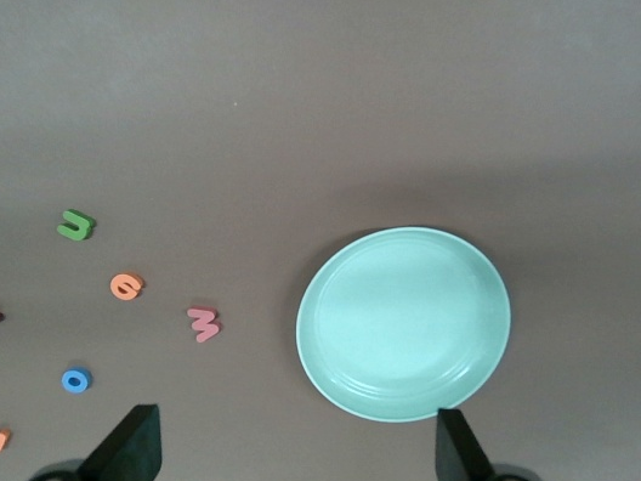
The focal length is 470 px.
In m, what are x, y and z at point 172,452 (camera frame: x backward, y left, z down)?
(-0.497, 0.157, 0.225)

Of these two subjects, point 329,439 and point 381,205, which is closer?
point 381,205

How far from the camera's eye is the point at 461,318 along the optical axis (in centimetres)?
44.9

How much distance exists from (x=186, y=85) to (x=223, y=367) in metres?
0.266

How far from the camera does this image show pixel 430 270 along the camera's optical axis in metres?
0.434

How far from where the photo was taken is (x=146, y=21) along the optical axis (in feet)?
1.239

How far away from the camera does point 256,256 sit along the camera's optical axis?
1.427 feet

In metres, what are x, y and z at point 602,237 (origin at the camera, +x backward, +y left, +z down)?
(-0.431, -0.265, -0.003)

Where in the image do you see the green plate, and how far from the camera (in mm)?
(402,322), 451 mm

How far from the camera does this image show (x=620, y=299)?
0.449m

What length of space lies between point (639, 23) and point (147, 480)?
0.467 metres

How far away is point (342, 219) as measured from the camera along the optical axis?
16.73 inches

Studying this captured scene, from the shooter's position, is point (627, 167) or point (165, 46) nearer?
point (165, 46)

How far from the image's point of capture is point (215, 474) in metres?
0.506

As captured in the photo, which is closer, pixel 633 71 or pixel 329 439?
pixel 633 71

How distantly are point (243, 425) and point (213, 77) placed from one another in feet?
1.122

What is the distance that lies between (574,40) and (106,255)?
1.469 ft

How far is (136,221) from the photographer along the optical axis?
0.425 m
